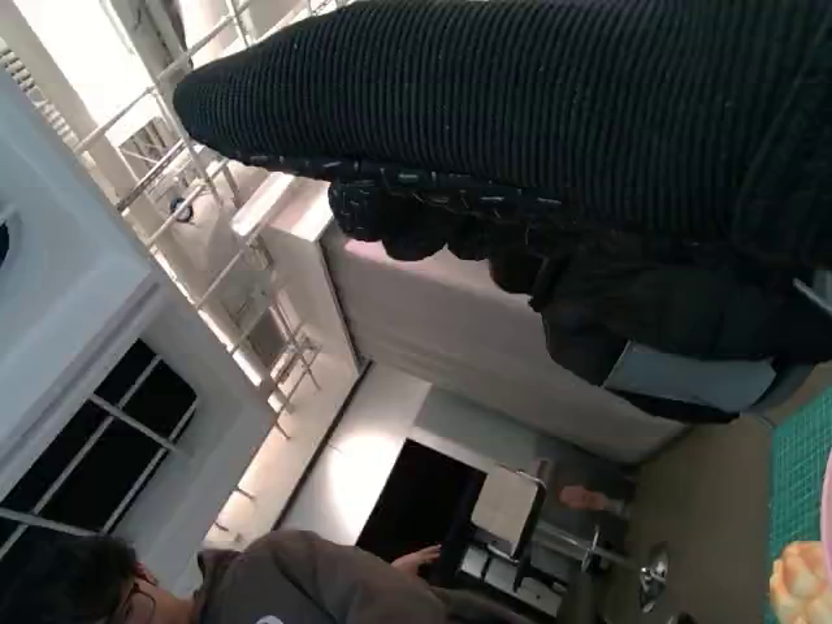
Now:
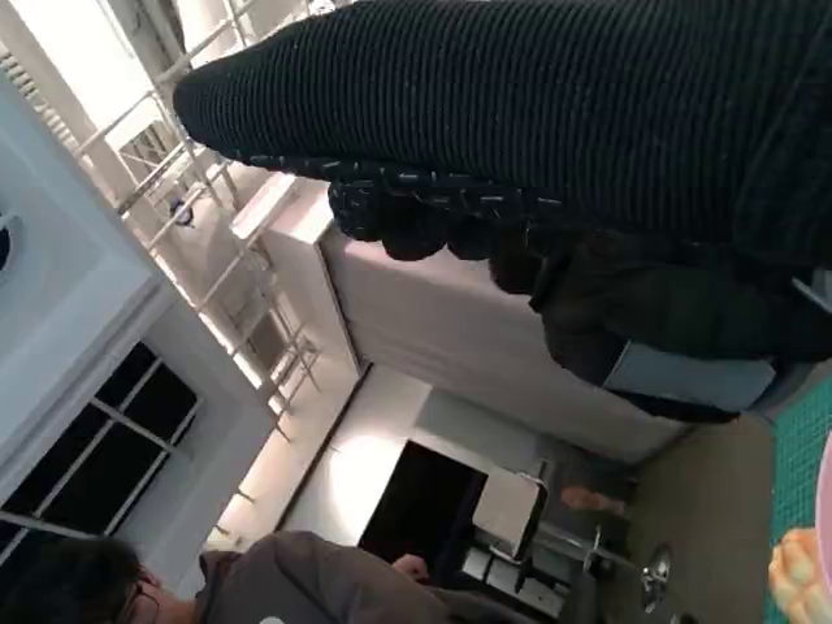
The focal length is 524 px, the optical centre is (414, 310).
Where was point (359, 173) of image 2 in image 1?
on the gripper
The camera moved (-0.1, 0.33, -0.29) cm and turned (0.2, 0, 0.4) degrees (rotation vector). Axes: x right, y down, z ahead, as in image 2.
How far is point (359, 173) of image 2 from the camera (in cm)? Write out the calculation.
Match in image 1: it moves with the camera, so can't triangulate
Depth ≈ 7.3 cm
